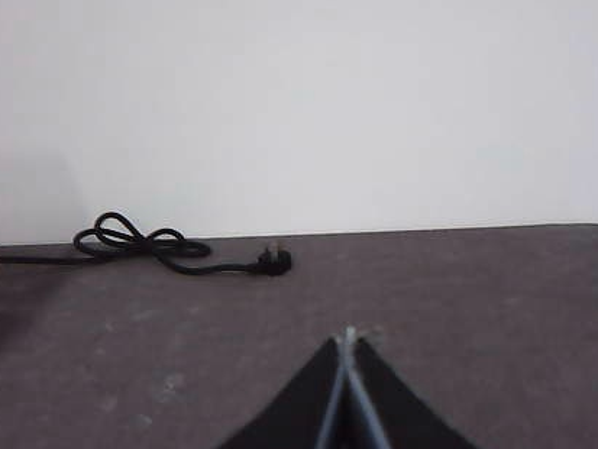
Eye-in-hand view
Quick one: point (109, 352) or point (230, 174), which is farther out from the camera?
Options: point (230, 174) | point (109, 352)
point (230, 174)
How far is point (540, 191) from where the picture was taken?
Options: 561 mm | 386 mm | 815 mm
815 mm
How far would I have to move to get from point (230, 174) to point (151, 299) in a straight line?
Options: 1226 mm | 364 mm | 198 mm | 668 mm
198 mm
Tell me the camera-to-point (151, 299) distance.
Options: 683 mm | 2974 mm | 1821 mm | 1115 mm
683 mm
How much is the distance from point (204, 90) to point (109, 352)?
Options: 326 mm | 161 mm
326 mm
